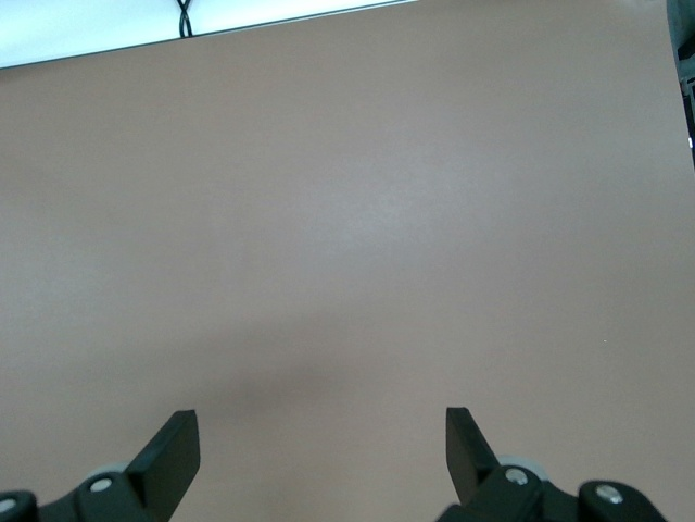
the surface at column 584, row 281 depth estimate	0.658 meters
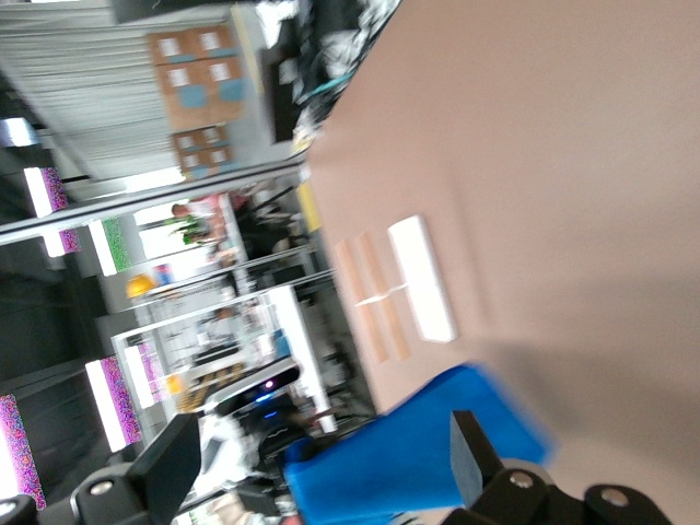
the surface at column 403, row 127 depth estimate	0.718 meters
